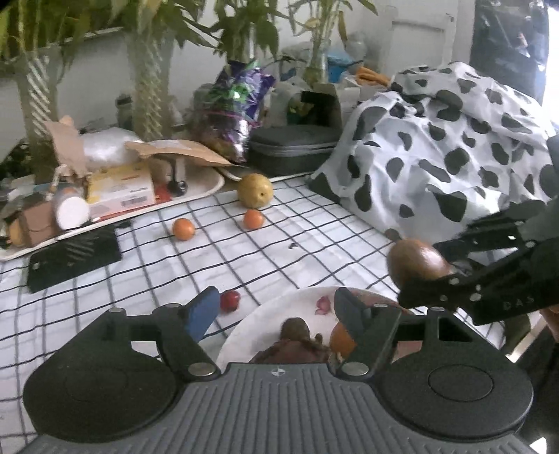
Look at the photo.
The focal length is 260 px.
Depth of the spot at <162, 75> from the viewer in centimetres? Answer: about 38.7 cm
Depth check: is the spot at <391, 28> in front of the spot at <309, 59> from the camera's point of view? Answer: nope
Is the spot at <304, 12> more remote from the camera than the spot at <255, 328>? Answer: yep
